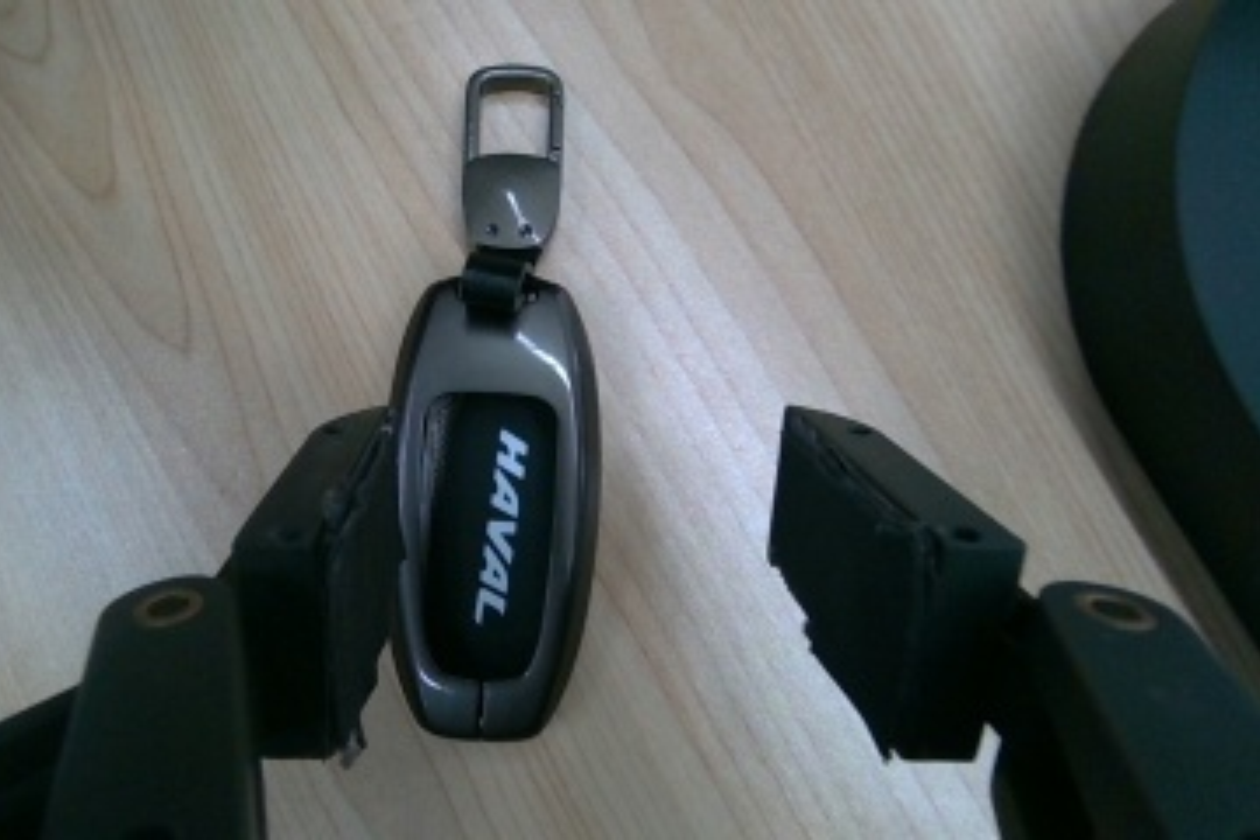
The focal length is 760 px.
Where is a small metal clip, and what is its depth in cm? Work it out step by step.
Location: (512, 183)
Edge pixels: (467, 161), (558, 165)
Size in pixels = sqrt((558 - 467)**2 + (165 - 161)**2) = 91 px
True size ~ 1.9 cm
Distance from the camera = focal length * true size / size in pixels = 760 * 1.9 / 91 = 15.9 cm
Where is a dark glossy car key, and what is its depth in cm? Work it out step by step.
Location: (495, 386)
Edge pixels: (495, 68), (495, 736)
Size in pixels = 736 - 68 = 668 px
True size ~ 13.7 cm
Distance from the camera = focal length * true size / size in pixels = 760 * 13.7 / 668 = 15.6 cm
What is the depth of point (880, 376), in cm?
16.0
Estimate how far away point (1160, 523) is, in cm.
15.6
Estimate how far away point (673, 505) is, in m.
0.158
